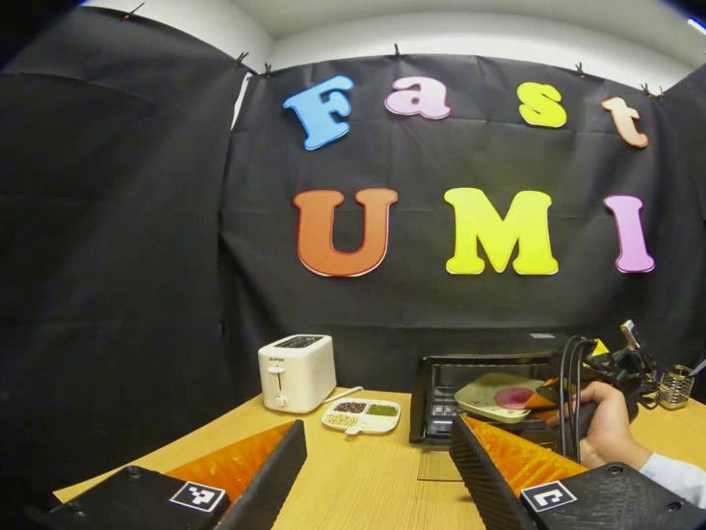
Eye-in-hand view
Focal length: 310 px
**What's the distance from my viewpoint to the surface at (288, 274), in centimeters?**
Somewhere near 88.5 cm.

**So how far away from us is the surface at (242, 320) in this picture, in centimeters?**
89.2 cm or so.

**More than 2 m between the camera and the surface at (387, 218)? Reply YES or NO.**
NO

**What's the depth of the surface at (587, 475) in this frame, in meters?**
Its depth is about 0.050 m.

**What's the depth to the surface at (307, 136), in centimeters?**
About 95.9 cm from the camera.

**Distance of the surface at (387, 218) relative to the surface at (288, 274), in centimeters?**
Around 34.0 cm, point to point.

